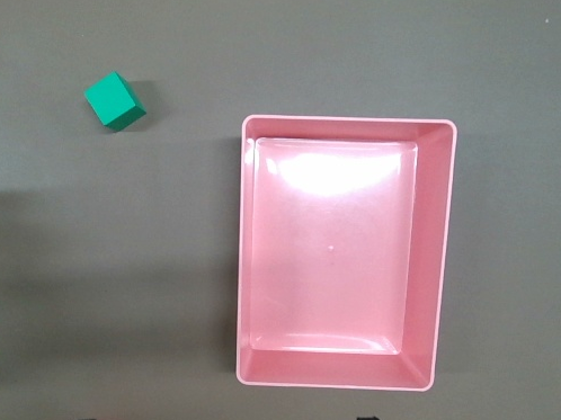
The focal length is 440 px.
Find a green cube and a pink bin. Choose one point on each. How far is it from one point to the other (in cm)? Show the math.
Green cube: at (113, 100), depth ≈ 54.1 cm
Pink bin: at (346, 203), depth ≈ 59.9 cm
Offset across the image ≈ 32.5 cm
Depth offset = 59.9 − 54.1 = 5.8 cm
Straight-line distance = √(offset across the image² + depth offset²) = √(32.5² + 5.8²) = 33.0 cm
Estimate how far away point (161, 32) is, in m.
0.571
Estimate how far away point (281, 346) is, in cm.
63.5
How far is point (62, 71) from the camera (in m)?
0.584
